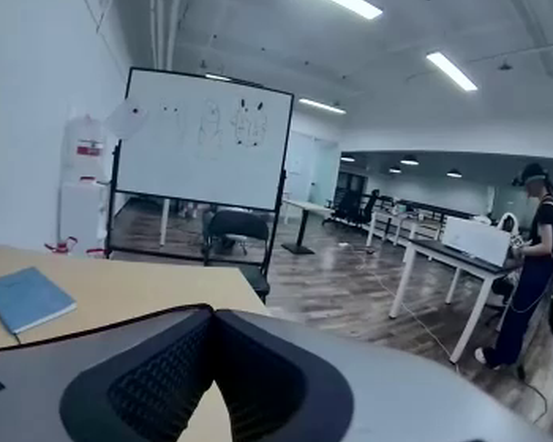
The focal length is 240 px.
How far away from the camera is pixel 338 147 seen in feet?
17.709

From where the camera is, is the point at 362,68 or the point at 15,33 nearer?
the point at 15,33

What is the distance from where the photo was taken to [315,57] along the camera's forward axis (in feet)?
13.613

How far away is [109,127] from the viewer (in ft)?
4.008

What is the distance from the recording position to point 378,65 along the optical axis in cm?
408.4

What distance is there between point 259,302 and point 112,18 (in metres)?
2.514

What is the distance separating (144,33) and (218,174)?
2.977 m

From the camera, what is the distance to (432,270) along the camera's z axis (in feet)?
12.385

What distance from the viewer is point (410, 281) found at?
316.9cm

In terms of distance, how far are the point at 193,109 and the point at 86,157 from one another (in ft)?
2.637

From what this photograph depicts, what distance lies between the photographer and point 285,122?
162.8 cm

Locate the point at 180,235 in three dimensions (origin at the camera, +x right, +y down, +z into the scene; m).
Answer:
(-1.290, 0.227, 3.081)

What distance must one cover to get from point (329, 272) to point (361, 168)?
10.690 ft

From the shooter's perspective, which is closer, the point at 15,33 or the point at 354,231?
the point at 15,33

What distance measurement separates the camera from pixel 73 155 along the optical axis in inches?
45.14

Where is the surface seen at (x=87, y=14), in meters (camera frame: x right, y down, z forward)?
(-1.196, -1.398, 0.913)

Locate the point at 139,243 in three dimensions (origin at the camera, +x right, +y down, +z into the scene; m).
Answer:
(-1.571, 0.303, 2.483)

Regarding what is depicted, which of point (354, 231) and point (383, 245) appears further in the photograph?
point (354, 231)

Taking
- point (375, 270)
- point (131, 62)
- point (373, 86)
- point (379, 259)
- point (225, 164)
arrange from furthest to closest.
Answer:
point (373, 86) > point (379, 259) > point (375, 270) > point (131, 62) > point (225, 164)

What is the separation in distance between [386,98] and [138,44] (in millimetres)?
4908

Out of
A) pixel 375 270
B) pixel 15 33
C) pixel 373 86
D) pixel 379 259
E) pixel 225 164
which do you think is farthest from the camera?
pixel 373 86

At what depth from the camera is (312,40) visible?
3548 mm

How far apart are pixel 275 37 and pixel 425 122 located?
3.262 m
